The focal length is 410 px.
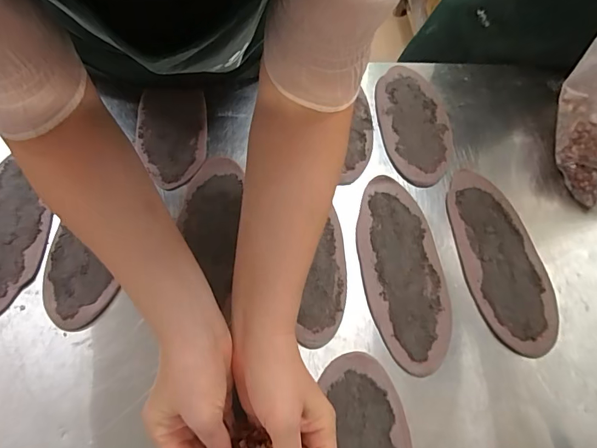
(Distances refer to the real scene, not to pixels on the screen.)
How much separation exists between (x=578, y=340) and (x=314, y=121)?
36.0 cm

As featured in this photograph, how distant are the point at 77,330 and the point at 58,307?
30mm

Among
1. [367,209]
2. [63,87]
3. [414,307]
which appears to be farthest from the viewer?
[367,209]

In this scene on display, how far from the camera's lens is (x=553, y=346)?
0.450m

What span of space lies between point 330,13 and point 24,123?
233 millimetres

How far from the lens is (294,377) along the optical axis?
1.015ft

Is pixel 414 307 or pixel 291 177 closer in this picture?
pixel 291 177

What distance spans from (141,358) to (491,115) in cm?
53.8

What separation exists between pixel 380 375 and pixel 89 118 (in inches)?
13.69

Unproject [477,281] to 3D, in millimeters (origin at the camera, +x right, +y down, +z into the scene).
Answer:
(188, 61, 467)

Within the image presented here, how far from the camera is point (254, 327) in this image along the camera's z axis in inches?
12.70

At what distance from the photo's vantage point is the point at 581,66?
20.32 inches

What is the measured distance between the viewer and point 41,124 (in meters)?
0.292

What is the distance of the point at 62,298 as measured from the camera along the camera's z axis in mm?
389

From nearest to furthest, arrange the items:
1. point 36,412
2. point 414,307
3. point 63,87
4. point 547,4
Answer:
point 63,87
point 36,412
point 414,307
point 547,4

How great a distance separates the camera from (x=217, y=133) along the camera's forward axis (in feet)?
1.672

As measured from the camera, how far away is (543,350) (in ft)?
1.443

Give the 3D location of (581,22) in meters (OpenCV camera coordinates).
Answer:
(0.349, -0.252, 0.554)

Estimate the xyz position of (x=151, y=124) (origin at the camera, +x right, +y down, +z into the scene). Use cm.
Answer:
(-18.4, -12.4, 49.3)

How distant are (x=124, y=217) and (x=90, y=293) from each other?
140 mm

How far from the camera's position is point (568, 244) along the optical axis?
0.512 meters

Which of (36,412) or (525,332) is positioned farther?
(525,332)

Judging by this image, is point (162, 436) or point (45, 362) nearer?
point (162, 436)
